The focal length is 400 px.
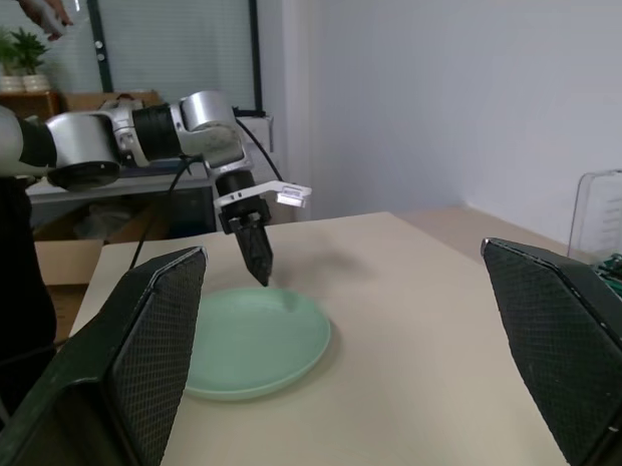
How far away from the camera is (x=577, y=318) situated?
0.067 metres

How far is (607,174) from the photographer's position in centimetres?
54.9

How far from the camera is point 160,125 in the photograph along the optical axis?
1.476 feet

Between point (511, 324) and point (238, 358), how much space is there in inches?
14.07

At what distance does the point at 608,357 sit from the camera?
0.060 meters

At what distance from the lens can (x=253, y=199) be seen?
47.2 centimetres

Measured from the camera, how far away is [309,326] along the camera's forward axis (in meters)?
0.456

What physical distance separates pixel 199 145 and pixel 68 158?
137 mm

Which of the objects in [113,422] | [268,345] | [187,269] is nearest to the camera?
[113,422]

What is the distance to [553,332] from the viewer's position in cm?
7.3

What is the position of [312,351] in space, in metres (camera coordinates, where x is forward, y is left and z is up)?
(0.410, -0.002, -0.123)

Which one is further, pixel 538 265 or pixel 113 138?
pixel 113 138

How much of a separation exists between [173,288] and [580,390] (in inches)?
2.93

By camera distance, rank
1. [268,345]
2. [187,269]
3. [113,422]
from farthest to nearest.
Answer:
[268,345], [187,269], [113,422]

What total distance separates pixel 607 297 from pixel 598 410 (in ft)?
0.060

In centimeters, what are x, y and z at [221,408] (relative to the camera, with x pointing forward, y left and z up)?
(34.7, 7.9, -15.5)

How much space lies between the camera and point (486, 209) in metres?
0.857

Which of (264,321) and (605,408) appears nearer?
(605,408)

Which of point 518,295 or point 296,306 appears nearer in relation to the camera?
point 518,295

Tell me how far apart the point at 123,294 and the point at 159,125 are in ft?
1.402

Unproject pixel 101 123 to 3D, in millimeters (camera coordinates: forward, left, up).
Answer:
(432, 231, 121)

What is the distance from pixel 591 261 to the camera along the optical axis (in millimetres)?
590

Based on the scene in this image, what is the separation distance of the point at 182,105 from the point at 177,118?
0.70 inches
